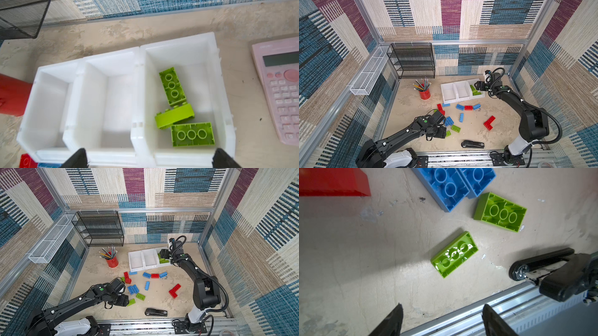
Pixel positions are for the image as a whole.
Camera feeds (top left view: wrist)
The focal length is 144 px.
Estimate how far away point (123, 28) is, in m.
0.389
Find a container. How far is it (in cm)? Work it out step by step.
Position in the image: (224, 110)
Endpoints: (136, 115), (227, 98)
Size in the image = √((227 - 136)² + (115 - 98)²) = 93 px
Real size ≈ 12.2 cm
Distance from the camera = focal length · real size / size in the image = 144 · 12.2 / 93 = 18.9 cm
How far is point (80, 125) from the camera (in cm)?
24.6
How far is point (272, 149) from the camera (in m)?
0.209
